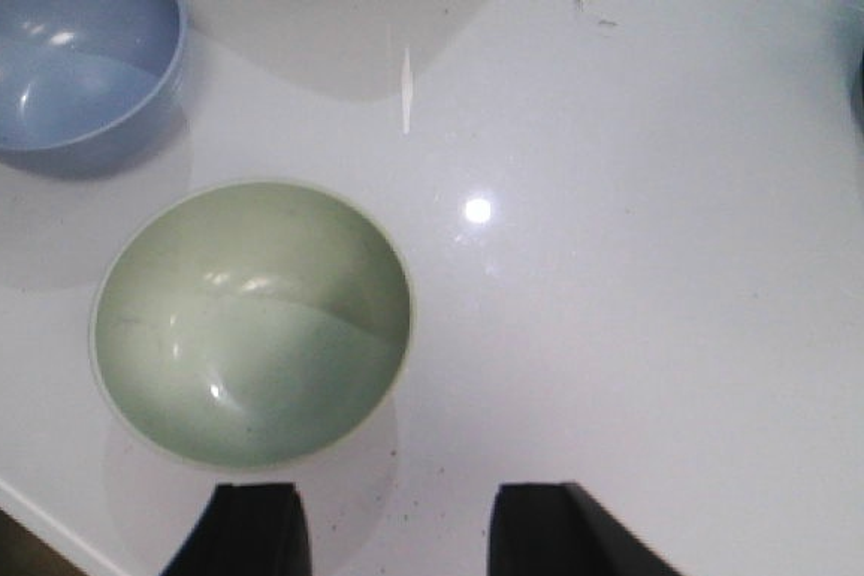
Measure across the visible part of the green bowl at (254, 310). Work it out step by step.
Actual size ≈ 12.7 cm
Edges: (91, 325), (410, 325)
Size in the image = 410 − 91 = 319 px
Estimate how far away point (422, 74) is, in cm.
41.9
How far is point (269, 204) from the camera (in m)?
0.32
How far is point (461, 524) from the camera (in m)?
0.33
